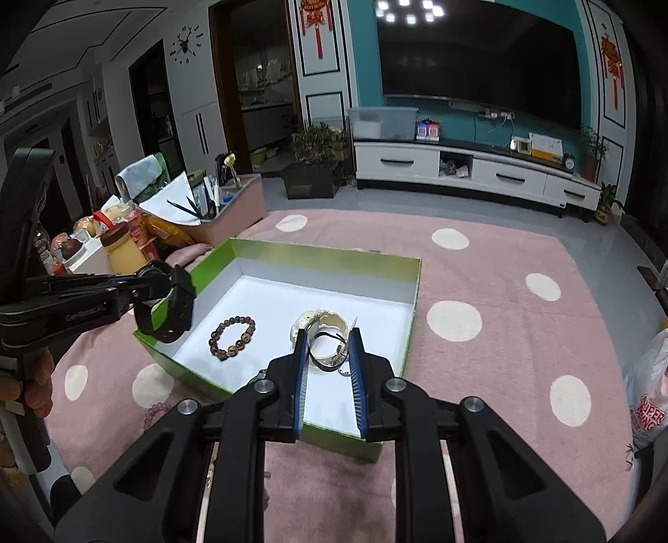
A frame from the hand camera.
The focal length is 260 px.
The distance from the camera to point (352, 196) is 181cm.
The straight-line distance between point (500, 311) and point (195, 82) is 315cm.
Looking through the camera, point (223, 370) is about 26cm away.
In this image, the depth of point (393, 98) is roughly 162cm.
